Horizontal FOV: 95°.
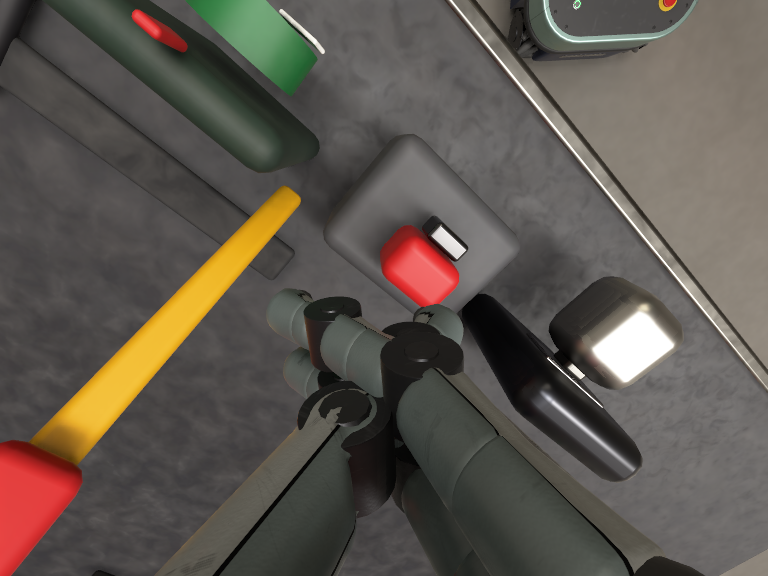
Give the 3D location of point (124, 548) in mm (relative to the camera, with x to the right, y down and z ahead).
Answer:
(-545, 548, 736)

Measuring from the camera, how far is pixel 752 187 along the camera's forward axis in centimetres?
135.6

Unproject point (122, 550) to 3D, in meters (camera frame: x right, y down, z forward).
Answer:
(-0.551, 0.553, 0.738)

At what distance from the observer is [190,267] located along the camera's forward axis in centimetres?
51.1

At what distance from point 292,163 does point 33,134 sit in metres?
0.38

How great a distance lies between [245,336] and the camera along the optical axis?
56.0 centimetres

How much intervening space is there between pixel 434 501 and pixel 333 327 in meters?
0.04

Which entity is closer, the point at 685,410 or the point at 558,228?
the point at 558,228

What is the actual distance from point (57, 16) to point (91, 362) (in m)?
0.47

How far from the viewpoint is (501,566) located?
0.139 feet

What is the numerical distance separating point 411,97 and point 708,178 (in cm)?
150.4

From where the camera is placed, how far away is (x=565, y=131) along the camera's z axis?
0.47 meters

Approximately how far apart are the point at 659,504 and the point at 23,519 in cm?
106.3

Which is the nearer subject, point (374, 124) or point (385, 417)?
point (385, 417)

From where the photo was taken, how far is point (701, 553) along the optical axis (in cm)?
86.1

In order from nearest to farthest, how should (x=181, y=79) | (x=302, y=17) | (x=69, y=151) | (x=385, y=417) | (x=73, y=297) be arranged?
1. (x=385, y=417)
2. (x=181, y=79)
3. (x=302, y=17)
4. (x=69, y=151)
5. (x=73, y=297)

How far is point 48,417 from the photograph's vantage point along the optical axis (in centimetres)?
59.8

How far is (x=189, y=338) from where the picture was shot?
1.823ft

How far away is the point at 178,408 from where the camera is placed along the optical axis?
0.61 m

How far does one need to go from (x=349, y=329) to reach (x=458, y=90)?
0.45m

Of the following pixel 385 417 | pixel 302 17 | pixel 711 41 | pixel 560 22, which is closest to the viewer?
pixel 385 417

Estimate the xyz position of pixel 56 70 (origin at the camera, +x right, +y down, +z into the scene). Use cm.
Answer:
(-37.5, -24.9, 40.1)

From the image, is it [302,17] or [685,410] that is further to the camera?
[685,410]
